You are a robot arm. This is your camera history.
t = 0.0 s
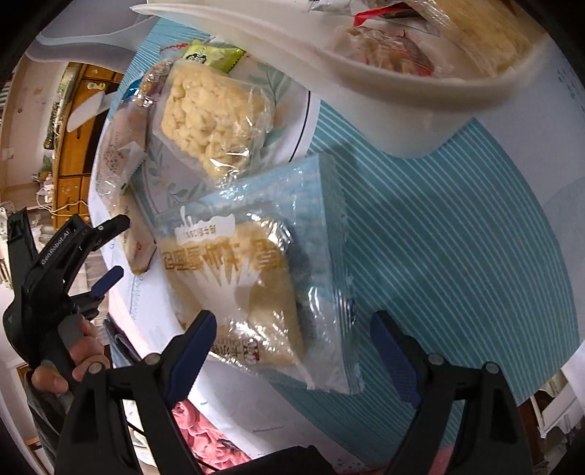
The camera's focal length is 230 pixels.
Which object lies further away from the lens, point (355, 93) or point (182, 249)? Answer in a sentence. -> Point (182, 249) is the farther one.
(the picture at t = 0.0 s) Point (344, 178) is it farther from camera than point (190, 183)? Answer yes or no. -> No.
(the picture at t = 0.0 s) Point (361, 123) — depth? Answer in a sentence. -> I'd estimate 9.6 cm.
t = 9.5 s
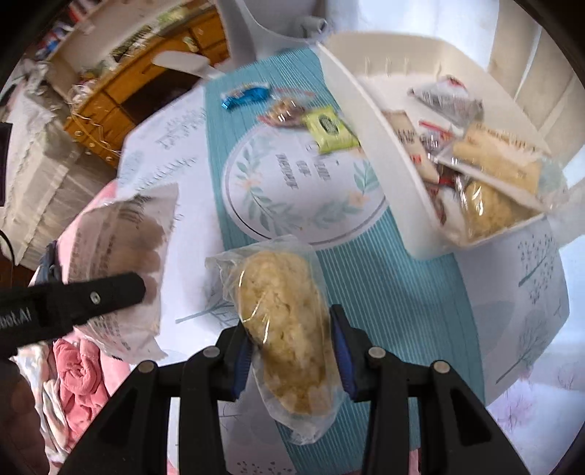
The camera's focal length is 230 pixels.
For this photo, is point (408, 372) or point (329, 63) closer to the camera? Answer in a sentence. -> Point (408, 372) is nearer the lens.
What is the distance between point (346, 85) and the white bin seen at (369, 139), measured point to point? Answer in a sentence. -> My estimate is 6.8 cm.
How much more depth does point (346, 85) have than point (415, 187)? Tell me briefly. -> Roughly 5.3 cm farther from the camera.
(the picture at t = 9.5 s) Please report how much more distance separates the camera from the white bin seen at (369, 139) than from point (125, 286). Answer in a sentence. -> I'd say 9.6 cm.
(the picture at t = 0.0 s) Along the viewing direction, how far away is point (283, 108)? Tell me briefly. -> 11.5 cm from the camera.
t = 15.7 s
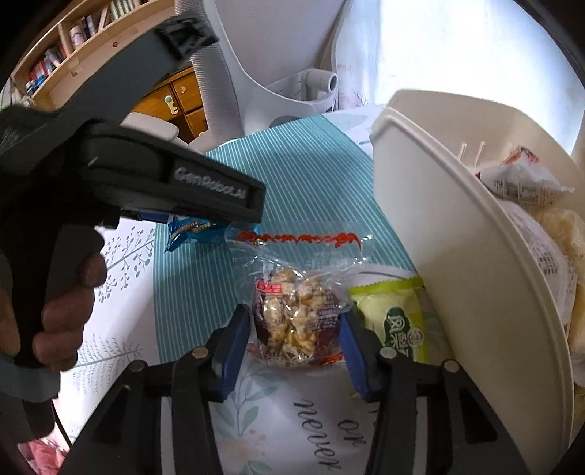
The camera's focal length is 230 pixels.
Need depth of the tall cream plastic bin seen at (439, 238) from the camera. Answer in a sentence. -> I'd say 9.7 cm.
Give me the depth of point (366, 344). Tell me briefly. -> Depth: 7.9 cm.
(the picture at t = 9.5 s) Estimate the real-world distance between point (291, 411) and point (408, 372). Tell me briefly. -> Straight line: 6.2 cm.
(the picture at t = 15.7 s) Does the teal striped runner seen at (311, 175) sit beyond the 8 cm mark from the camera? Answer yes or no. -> Yes.
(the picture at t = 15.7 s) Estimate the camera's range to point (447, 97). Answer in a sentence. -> Point (447, 97) sits about 11.6 cm away.
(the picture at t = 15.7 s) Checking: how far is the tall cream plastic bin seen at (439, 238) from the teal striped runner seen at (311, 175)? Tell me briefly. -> About 13.6 cm.
